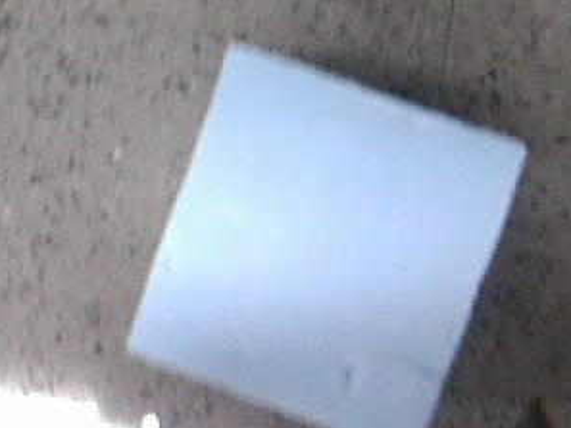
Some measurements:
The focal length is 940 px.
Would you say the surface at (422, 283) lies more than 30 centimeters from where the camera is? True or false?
false
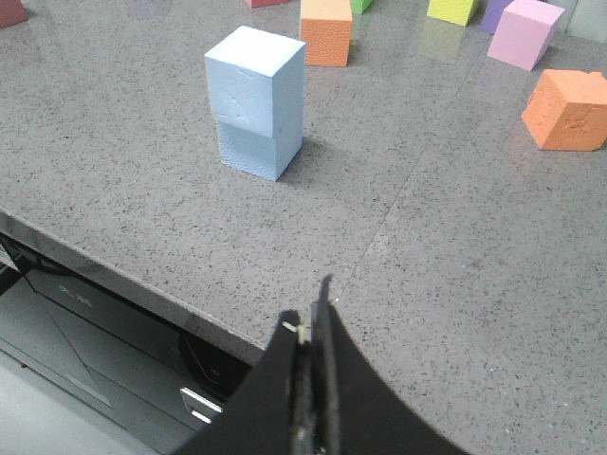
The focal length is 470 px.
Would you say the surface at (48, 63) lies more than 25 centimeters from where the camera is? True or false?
true
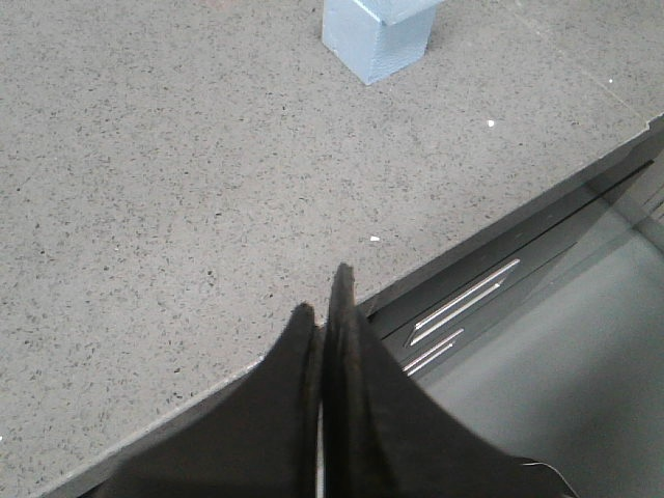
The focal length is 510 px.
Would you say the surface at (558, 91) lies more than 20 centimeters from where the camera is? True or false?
true
